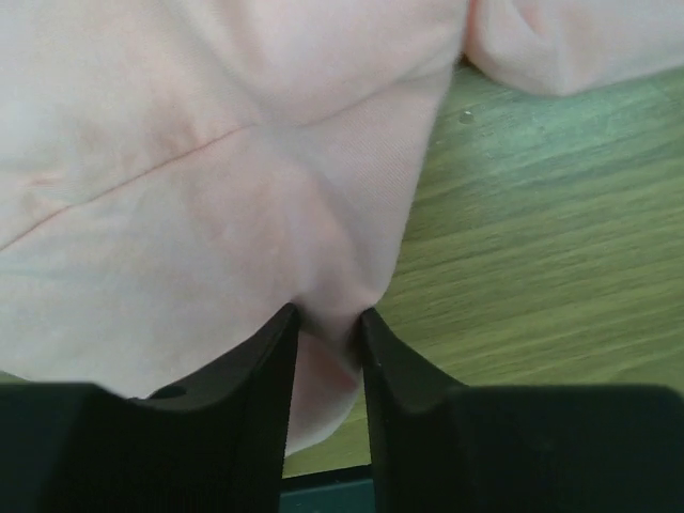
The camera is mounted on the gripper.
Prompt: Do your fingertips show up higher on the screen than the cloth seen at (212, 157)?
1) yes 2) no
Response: 2) no

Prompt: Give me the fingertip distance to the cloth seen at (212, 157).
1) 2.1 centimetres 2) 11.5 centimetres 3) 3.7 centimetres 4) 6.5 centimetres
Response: 4) 6.5 centimetres

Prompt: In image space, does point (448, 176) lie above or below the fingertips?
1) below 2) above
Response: 2) above

